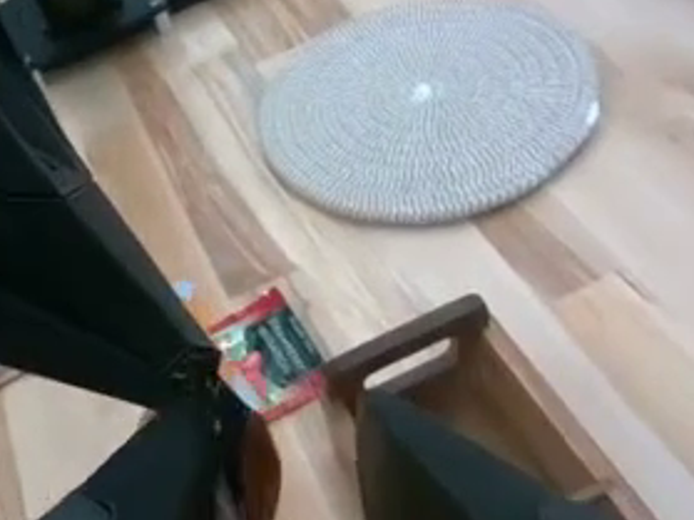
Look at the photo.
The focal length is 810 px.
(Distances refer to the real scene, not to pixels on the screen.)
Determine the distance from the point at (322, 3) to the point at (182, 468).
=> About 554 mm, straight-line.
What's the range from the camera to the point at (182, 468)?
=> Roughly 79 mm from the viewpoint.
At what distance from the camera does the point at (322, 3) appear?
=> It's about 593 mm away.
